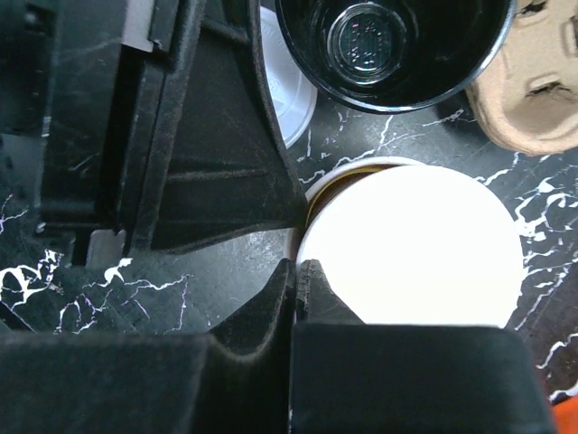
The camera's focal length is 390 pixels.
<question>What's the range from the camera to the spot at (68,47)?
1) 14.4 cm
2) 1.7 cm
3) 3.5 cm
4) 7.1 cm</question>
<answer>4) 7.1 cm</answer>
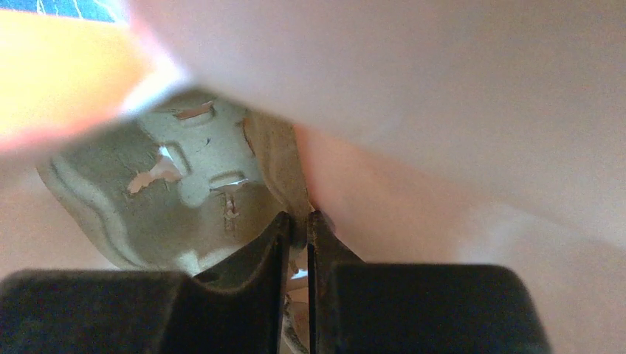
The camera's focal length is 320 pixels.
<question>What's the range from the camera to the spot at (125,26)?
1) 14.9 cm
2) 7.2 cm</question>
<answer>1) 14.9 cm</answer>
